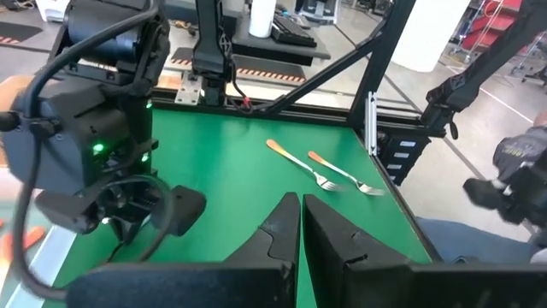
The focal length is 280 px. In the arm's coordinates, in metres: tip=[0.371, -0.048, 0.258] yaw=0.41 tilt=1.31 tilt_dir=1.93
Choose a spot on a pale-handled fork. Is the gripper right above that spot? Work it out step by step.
Pale-handled fork: at (326, 184)
Where the gripper would land: below the picture
Offset right in the picture: about 0.129 m
Offset up in the picture: about 0.318 m
Picture right, in the arm's axes = (cos(yaw), sin(yaw)) = (cos(0.41), sin(0.41)) = (0.917, 0.399)
Picture up, in the arm's axes = (-sin(yaw), cos(yaw)) = (-0.399, 0.917)
Move = offset right * picture right + offset up * picture up = 0.129 * (0.917, 0.399) + 0.318 * (-0.399, 0.917) = (-0.009, 0.343) m
New position = tip + move = (0.371, -0.048) + (-0.009, 0.343) = (0.362, 0.295) m
Distance to move = sqrt((-0.009)^2 + 0.343^2) = 0.343 m
Lined up (within 0.02 m)? 0.343 >= 0.02, so no
